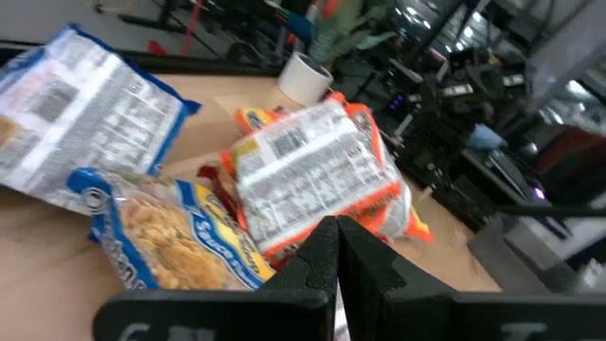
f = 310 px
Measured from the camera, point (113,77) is 23.2 cm away.
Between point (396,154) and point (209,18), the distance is 336.7 cm.
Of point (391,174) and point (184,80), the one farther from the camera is point (184,80).
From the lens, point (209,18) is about 334.3 cm away.
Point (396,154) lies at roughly 70.0 cm from the camera.
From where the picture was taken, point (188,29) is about 287.4 cm away.
